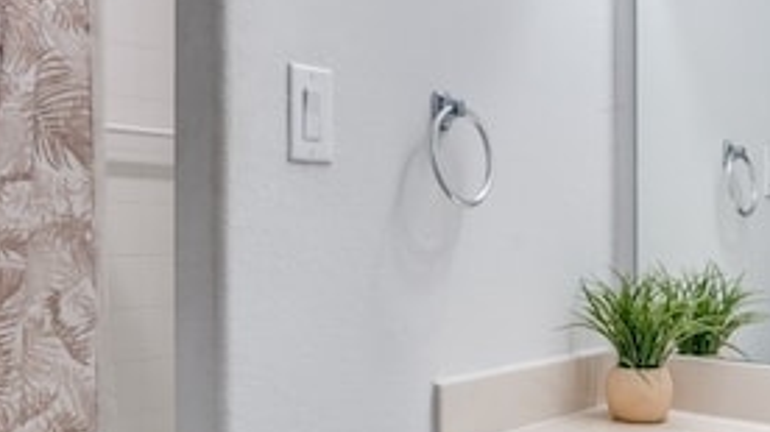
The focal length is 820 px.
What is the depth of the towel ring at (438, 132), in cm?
125.1
